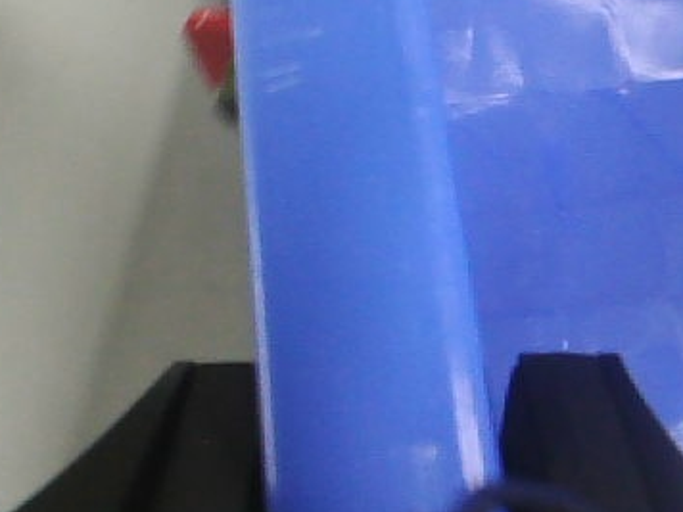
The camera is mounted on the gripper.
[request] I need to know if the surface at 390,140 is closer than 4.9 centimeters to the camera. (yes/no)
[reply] no
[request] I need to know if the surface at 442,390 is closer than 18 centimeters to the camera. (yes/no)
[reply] yes
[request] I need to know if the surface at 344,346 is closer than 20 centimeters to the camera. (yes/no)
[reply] yes
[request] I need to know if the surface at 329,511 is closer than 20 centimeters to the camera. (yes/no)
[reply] yes
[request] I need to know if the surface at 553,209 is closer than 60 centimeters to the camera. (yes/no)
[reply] yes
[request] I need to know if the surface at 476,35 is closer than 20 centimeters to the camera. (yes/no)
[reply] no
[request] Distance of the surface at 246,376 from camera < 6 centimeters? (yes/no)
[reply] no
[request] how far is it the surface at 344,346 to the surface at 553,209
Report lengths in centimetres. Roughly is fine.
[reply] around 18 centimeters
